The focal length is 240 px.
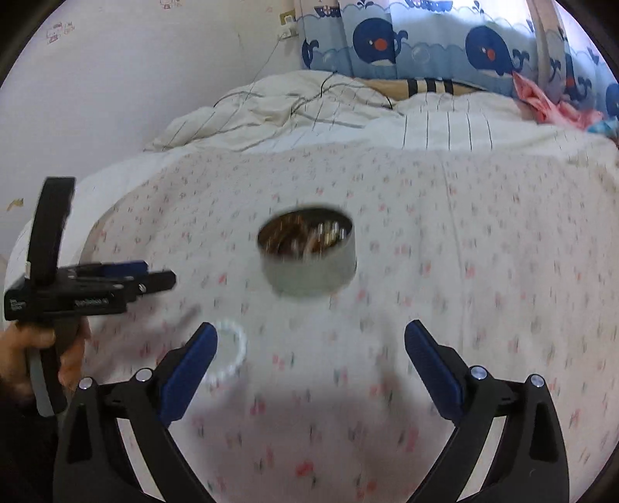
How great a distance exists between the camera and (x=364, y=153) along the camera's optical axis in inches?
16.44

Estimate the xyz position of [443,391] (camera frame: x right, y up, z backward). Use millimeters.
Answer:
(48, -48, -68)

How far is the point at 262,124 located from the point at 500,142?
685mm

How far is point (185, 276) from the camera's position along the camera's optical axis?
27.2 centimetres

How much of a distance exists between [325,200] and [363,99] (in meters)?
0.625

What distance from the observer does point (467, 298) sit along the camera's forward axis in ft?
0.539

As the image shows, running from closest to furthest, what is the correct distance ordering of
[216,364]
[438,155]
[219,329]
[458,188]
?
1. [216,364]
2. [219,329]
3. [458,188]
4. [438,155]

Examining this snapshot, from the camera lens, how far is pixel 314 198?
0.334 metres

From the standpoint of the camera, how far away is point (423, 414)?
0.115m

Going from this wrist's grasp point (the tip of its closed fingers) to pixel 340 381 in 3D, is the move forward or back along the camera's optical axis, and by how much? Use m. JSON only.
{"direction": "forward", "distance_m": 0.020}

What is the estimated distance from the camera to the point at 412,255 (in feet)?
0.714

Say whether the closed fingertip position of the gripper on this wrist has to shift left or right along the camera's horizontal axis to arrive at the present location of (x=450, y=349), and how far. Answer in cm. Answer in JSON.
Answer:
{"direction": "right", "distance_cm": 5.5}

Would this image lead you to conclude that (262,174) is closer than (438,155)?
No

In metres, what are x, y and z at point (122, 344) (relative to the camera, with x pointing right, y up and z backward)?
(-0.227, -0.103, -0.207)

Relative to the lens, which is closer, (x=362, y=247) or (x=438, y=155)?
(x=362, y=247)

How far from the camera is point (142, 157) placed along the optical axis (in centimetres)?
47.5

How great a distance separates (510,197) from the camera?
0.784ft

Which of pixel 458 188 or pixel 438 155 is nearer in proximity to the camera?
pixel 458 188

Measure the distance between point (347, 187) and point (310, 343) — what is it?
0.247 meters

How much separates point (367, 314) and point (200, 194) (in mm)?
417

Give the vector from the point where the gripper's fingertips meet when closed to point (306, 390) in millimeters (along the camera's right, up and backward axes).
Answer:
(-5, -56, -21)

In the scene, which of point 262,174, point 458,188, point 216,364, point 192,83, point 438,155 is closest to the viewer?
point 216,364

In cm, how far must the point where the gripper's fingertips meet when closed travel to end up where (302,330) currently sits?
6.3

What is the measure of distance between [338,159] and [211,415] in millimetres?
425

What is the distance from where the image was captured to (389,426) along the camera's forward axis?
117mm

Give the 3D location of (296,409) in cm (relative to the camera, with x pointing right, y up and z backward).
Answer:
(-1.0, -10.3, -14.1)

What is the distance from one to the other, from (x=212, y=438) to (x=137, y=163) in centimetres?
59.0
